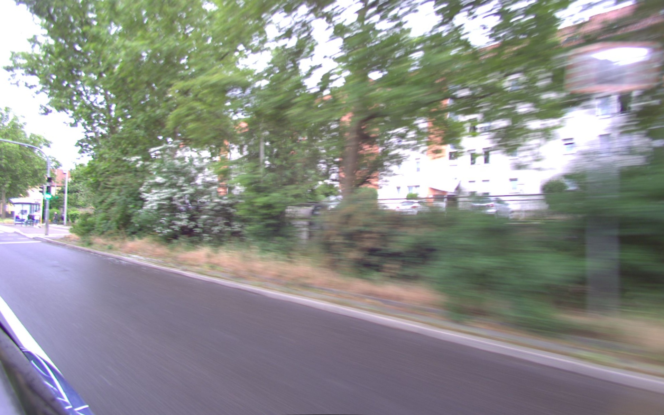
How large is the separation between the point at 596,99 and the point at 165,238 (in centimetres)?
1113

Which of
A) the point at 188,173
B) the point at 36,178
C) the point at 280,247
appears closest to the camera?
the point at 280,247

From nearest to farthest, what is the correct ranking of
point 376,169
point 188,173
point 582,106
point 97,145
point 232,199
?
point 582,106
point 188,173
point 232,199
point 376,169
point 97,145

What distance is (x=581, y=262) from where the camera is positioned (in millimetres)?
3845

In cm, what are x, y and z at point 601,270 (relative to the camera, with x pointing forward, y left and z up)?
(383, -305, -70)

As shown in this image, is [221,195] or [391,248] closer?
[391,248]

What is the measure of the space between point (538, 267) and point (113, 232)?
50.1 feet

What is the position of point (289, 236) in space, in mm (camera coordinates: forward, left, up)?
(8236, 886, -695)

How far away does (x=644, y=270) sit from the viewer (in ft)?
13.5

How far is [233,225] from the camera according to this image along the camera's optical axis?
34.1 ft

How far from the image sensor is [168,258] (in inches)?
396

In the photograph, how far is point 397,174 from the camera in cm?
1307

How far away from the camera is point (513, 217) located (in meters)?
4.30

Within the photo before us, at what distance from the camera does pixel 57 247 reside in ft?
55.0

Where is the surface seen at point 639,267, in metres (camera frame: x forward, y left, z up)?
(3.93, -3.57, -0.68)

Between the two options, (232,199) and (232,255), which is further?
(232,199)

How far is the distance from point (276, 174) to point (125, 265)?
6457mm

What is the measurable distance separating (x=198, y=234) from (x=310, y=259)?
12.8 feet

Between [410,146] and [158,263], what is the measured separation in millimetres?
9847

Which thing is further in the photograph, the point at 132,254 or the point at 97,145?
the point at 97,145

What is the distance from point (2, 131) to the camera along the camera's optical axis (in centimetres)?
4335

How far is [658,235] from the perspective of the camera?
12.3 ft

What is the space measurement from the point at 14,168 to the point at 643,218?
185ft
